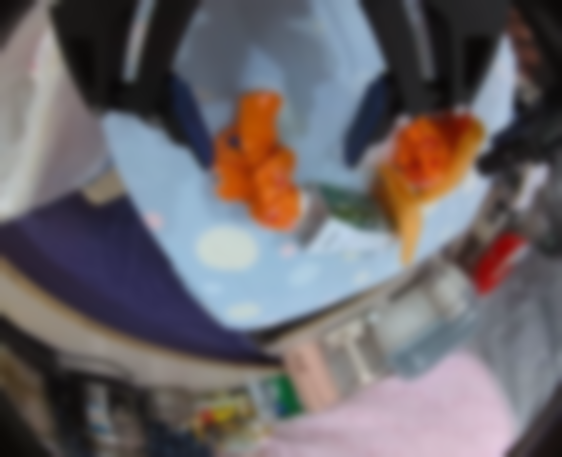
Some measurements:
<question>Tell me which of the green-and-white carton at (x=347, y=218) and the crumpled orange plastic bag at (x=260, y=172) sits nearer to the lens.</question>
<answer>crumpled orange plastic bag</answer>
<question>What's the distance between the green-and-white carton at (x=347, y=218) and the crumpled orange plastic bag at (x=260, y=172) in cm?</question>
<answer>7.7</answer>
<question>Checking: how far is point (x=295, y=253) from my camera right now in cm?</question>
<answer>24.2</answer>
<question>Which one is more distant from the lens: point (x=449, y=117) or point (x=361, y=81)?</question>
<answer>point (x=449, y=117)</answer>
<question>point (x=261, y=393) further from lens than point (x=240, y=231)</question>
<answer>Yes</answer>
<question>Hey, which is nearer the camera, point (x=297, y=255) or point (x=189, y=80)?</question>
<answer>point (x=189, y=80)</answer>
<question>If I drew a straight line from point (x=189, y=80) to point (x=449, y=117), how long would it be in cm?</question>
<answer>24.5</answer>
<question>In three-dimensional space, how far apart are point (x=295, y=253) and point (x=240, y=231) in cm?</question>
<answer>7.3</answer>
